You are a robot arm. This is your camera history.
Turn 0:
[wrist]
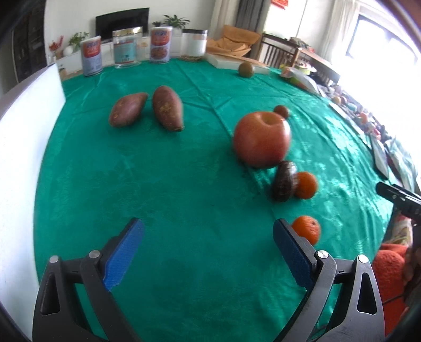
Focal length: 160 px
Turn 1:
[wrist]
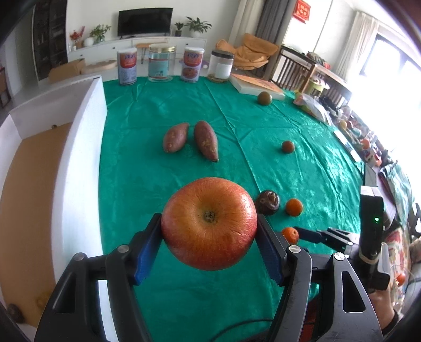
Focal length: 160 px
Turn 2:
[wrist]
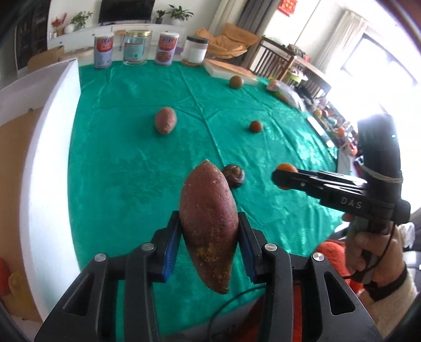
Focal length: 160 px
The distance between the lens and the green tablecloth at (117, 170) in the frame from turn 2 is 0.219 meters.
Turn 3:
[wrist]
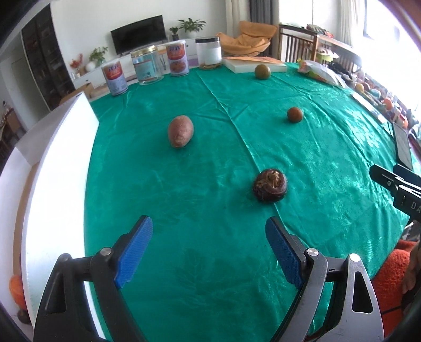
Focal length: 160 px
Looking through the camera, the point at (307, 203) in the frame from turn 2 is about 0.313 meters away.
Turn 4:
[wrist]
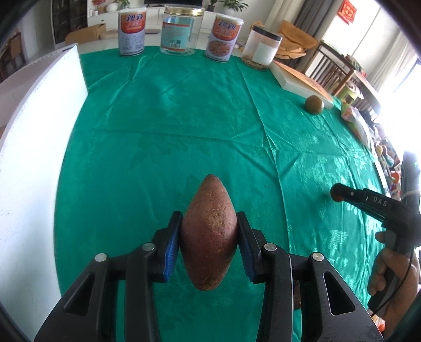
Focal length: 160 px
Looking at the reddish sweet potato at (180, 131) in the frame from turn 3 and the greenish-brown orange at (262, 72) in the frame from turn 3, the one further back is the greenish-brown orange.
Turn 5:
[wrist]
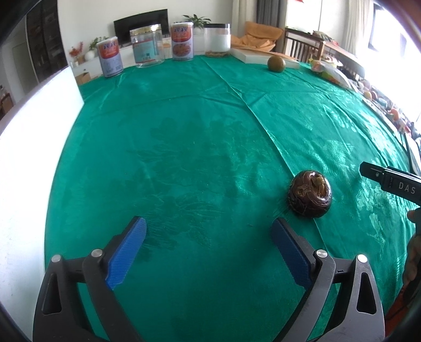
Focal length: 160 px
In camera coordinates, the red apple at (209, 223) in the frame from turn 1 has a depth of 0.090 meters.
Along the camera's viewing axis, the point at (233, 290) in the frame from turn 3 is 0.129 meters out.
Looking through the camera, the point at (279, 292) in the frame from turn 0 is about 0.104 meters away.
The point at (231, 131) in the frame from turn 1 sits 0.367 meters from the camera.
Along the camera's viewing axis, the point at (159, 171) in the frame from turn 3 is 0.227 meters out.
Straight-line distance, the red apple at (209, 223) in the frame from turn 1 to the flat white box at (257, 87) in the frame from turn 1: 0.575 meters.
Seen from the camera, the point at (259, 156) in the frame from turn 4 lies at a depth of 0.216 meters.
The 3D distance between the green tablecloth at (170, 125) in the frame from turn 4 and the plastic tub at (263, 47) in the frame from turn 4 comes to 0.330 meters.
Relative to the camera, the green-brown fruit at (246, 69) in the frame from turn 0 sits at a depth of 0.389 meters.
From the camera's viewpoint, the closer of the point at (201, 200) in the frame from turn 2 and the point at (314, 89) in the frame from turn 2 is the point at (201, 200) in the frame from turn 2.
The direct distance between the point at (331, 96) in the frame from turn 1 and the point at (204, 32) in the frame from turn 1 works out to 2.650 meters.
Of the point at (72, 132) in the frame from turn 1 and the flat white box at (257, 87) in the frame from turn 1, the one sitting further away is the flat white box at (257, 87) in the frame from turn 1.
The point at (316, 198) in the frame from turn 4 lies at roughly 0.210 meters from the camera.
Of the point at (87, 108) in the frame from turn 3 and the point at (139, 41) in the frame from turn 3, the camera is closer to the point at (87, 108) in the frame from turn 3.
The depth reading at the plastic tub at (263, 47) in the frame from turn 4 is 0.309 meters.
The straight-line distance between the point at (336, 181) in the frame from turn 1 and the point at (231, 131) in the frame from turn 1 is 0.318 meters.
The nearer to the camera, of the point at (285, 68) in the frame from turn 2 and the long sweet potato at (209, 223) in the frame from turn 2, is the long sweet potato at (209, 223) in the frame from turn 2.
